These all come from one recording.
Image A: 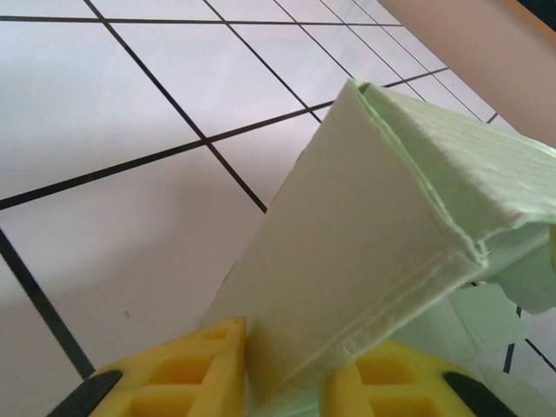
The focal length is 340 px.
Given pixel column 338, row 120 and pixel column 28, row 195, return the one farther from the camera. Pixel column 28, row 195.
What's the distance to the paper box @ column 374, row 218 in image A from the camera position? 2.4 inches.
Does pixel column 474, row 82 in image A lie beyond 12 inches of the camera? Yes.
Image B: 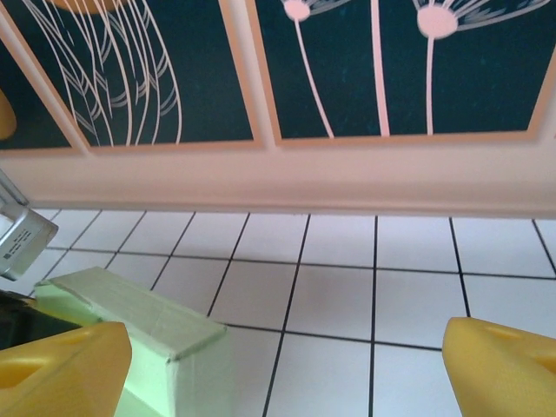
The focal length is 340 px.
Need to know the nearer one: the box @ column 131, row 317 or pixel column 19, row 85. The box @ column 131, row 317.
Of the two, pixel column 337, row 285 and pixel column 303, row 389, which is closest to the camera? Pixel column 303, row 389.
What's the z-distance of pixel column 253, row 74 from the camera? 17.4 inches.
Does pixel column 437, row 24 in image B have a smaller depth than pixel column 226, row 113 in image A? No.
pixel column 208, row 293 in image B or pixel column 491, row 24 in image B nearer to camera Pixel column 491, row 24 in image B.
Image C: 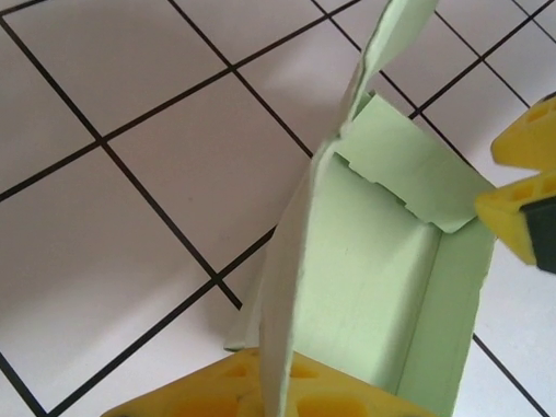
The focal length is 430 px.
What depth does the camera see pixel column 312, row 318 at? 9.1 inches.
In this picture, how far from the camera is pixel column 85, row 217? 8.6 inches.
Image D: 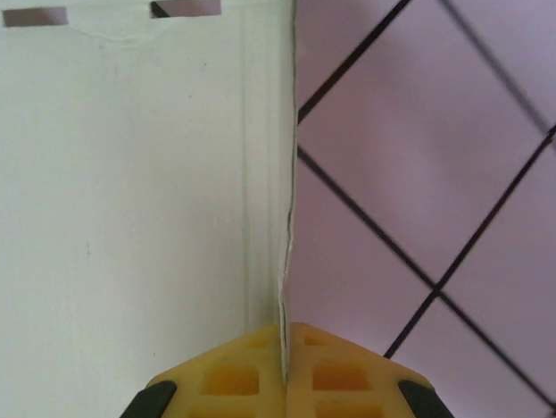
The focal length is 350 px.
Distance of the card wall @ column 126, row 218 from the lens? 4.7 inches.
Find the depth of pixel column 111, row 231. 4.6 inches.
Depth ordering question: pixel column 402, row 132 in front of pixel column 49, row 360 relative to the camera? No.
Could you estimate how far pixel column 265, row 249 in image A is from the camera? 3.6 inches.
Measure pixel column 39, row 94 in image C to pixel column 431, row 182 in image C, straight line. 9.0 inches.
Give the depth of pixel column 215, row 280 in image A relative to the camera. 5.5 inches.
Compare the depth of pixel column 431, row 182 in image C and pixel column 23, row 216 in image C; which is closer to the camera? Pixel column 23, row 216 in image C.
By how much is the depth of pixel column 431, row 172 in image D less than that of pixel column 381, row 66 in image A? 8.7 inches.
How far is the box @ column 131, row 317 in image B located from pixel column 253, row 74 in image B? 13.6 inches.
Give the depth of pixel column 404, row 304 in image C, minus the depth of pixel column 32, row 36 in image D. 5.5 inches.
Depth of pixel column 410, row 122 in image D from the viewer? 6.2 inches.
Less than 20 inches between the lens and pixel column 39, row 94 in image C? Yes.
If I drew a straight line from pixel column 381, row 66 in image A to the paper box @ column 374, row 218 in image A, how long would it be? 14.7 inches.
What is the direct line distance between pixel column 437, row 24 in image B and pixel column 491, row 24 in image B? 2.0 inches.
